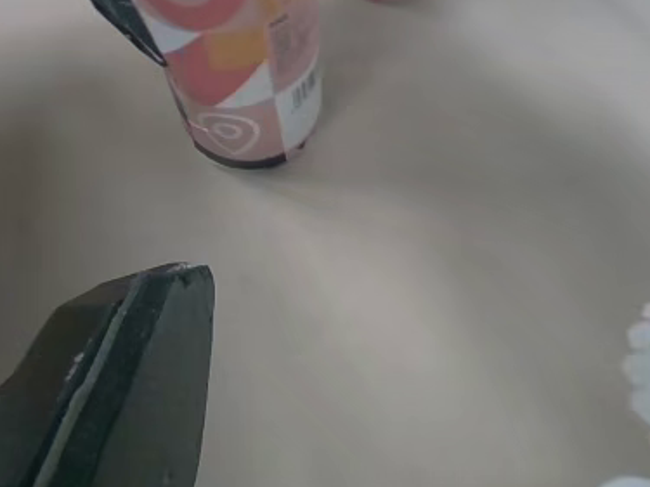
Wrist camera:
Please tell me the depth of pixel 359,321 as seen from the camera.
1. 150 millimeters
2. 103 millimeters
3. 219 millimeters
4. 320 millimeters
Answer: 3
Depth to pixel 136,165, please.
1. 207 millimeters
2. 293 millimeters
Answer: 2
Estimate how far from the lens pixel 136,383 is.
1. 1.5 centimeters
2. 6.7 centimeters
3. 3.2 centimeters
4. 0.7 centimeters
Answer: 2
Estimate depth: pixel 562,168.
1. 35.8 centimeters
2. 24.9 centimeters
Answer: 2
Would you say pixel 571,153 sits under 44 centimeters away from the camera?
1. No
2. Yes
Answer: 2
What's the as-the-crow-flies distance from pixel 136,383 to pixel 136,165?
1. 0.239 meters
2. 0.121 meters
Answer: 1
